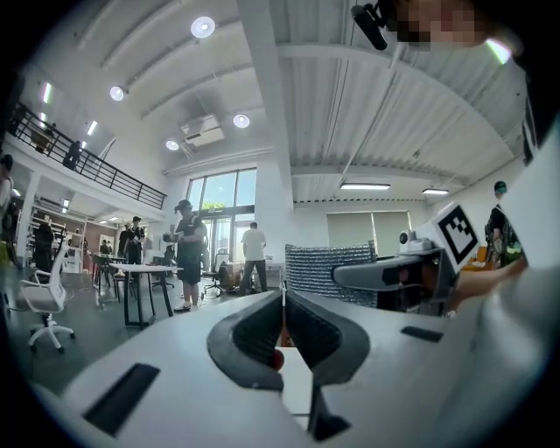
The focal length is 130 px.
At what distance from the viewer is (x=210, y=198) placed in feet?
16.713

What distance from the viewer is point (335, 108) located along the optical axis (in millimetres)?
1296

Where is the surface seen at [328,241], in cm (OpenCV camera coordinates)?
(152.3, 58.9, 403.0)

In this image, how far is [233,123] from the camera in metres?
3.829

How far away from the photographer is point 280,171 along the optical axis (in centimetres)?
240.5

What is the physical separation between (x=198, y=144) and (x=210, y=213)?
295.7 cm

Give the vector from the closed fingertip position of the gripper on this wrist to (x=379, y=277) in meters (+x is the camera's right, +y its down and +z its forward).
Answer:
(0.089, 0.000, -0.004)

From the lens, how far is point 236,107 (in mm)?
3181

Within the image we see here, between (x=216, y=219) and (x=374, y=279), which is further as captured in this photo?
(x=216, y=219)

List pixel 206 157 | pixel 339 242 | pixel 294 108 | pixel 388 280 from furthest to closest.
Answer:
pixel 206 157, pixel 339 242, pixel 294 108, pixel 388 280

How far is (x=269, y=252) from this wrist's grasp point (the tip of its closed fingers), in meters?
4.089

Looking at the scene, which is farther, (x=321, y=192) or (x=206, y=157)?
(x=206, y=157)

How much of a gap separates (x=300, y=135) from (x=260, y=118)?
301.7cm

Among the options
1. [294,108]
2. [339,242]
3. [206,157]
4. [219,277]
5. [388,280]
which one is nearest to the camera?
[388,280]

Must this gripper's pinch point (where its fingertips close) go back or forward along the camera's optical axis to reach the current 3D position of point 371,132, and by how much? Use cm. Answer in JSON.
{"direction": "forward", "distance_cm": 146.1}

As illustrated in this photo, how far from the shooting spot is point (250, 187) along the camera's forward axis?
16.133 feet

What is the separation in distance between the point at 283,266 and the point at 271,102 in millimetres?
3712

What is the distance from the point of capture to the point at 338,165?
249.1 centimetres

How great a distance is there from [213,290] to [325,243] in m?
3.607

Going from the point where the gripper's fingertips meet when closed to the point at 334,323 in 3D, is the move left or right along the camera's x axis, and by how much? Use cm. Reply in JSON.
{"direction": "right", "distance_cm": 2.0}

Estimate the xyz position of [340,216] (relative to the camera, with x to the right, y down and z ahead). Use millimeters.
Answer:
(2044, -241, 4240)

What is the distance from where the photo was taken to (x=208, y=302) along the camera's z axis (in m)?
2.406

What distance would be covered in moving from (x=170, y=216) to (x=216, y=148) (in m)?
3.579

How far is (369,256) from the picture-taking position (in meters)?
0.133

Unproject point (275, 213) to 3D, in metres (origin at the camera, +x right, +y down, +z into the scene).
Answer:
(-0.195, -0.355, 4.377)

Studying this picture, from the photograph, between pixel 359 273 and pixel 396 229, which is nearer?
pixel 359 273

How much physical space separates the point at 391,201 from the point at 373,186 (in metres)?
2.531
